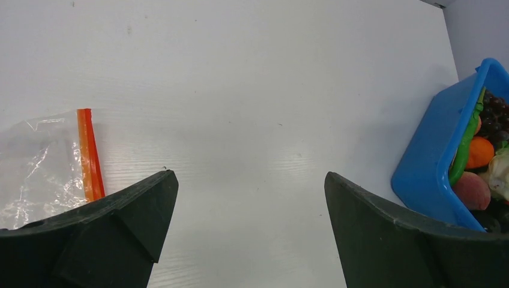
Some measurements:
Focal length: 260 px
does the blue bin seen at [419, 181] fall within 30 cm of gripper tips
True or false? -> False
